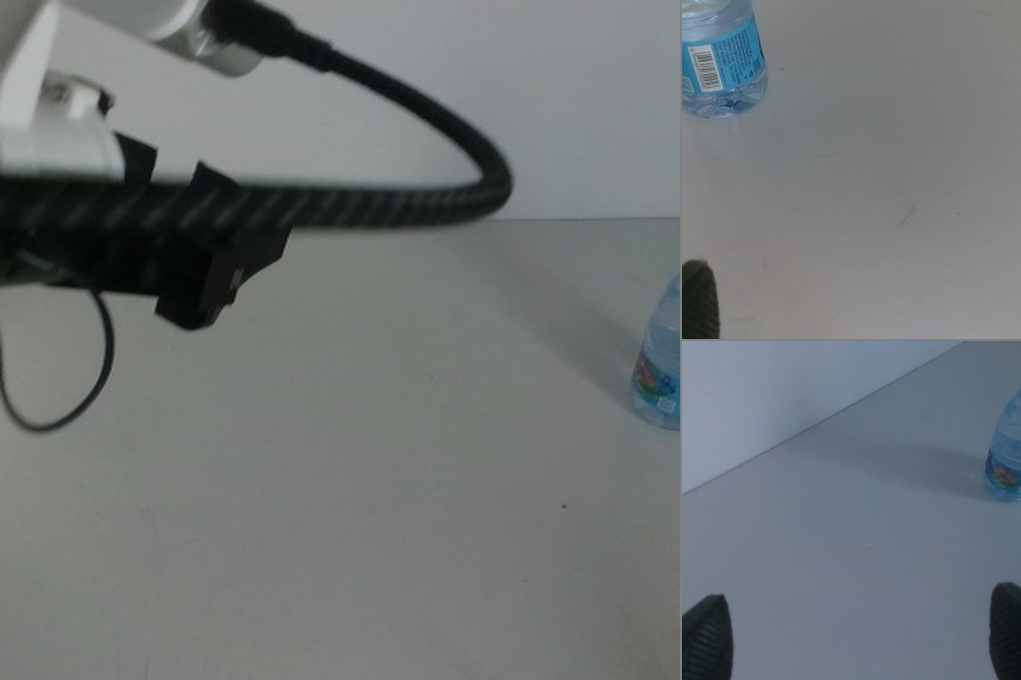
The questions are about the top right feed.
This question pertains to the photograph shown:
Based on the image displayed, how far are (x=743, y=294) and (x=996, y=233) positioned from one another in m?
0.130

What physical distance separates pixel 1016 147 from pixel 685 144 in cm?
21.1

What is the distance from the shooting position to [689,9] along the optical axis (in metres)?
0.331

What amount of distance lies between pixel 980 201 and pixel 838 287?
9.4cm

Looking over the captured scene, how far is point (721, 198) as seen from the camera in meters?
0.320

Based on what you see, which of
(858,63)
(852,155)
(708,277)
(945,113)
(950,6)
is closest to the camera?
(708,277)

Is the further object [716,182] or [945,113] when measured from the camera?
[945,113]

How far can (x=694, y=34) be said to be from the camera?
33.8cm

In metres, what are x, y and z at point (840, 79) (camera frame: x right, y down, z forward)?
(-0.008, -0.067, 0.410)

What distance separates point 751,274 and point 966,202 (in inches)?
4.75

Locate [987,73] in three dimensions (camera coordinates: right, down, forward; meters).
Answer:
(0.099, -0.069, 0.401)

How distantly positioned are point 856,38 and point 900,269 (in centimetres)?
24.6

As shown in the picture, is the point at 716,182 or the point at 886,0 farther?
the point at 886,0

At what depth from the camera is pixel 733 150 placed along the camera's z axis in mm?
354

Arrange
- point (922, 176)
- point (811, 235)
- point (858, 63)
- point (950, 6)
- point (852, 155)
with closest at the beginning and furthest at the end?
point (811, 235)
point (922, 176)
point (852, 155)
point (858, 63)
point (950, 6)

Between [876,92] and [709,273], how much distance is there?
294 millimetres

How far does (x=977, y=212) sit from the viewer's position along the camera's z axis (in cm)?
29.6

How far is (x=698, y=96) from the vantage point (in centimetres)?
36.5

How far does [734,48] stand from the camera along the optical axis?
0.353 meters

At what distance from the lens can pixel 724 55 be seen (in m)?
0.351

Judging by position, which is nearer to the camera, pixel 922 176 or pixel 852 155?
pixel 922 176

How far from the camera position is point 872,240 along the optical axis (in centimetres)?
28.6

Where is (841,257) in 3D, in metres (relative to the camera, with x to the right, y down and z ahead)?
(-0.005, 0.044, 0.279)
